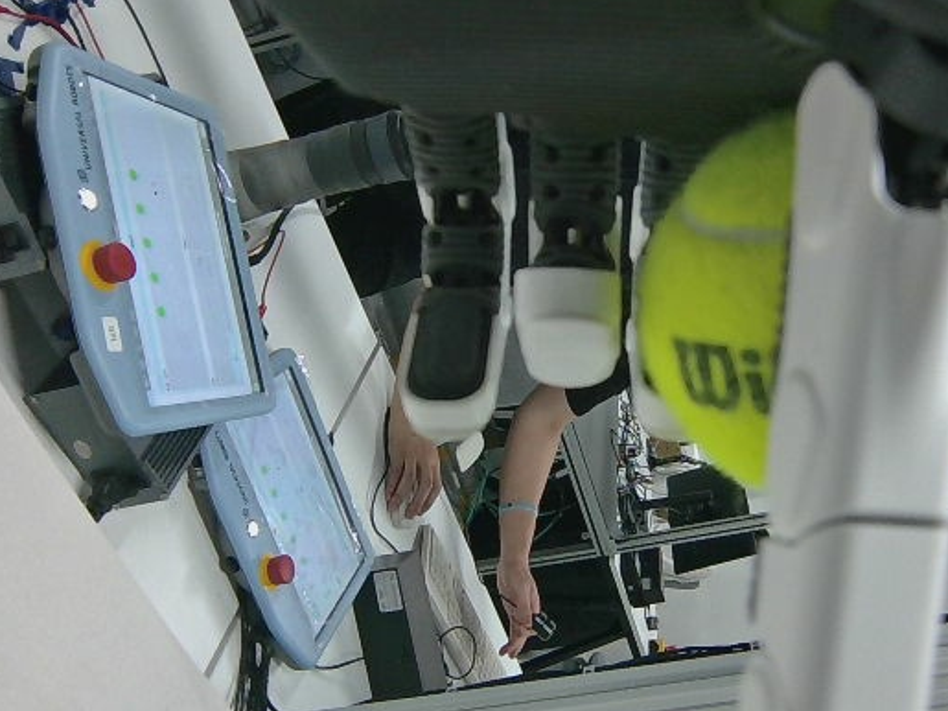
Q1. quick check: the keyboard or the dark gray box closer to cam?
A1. the dark gray box

